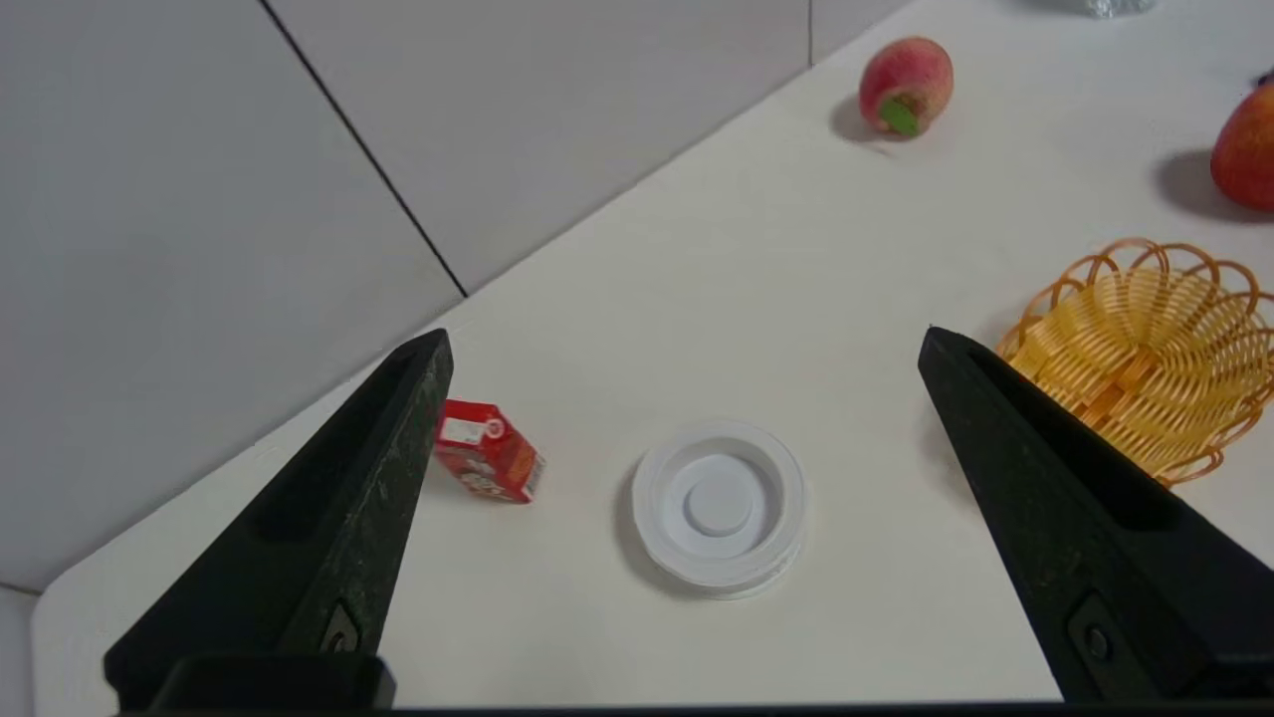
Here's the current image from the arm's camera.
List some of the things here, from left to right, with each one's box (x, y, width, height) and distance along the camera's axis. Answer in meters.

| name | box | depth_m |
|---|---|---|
| red small box | [434, 399, 110, 105] | 0.376 |
| white round container | [632, 420, 174, 179] | 0.394 |
| red apple | [859, 37, 95, 99] | 0.506 |
| yellow wicker basket | [997, 239, 277, 247] | 0.370 |

